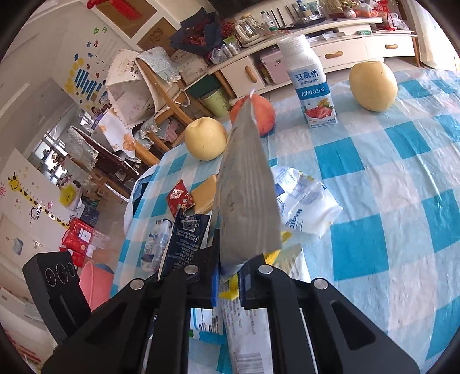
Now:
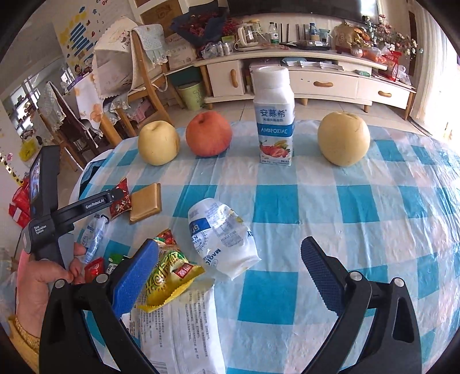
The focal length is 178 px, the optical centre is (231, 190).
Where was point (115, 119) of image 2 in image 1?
[148, 144]
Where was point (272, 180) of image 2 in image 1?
[326, 139]
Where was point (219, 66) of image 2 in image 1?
[232, 67]
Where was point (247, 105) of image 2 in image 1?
[272, 95]
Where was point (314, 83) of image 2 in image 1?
[325, 57]
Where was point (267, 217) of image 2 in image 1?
[334, 171]
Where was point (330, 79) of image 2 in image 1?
[338, 48]
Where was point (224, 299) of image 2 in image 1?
[315, 262]
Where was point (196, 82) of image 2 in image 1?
[216, 89]
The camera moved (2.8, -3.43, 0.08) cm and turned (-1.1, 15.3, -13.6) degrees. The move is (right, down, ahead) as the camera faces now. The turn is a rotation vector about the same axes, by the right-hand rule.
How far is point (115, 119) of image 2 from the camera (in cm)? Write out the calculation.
Same point in image 1: (148, 144)
Lens distortion: too large to triangulate
Depth by eye ≈ 119.4 cm
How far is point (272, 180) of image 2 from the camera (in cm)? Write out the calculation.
Same point in image 1: (326, 139)
Lens distortion: too large to triangulate
Depth by eye ≈ 23.7 cm
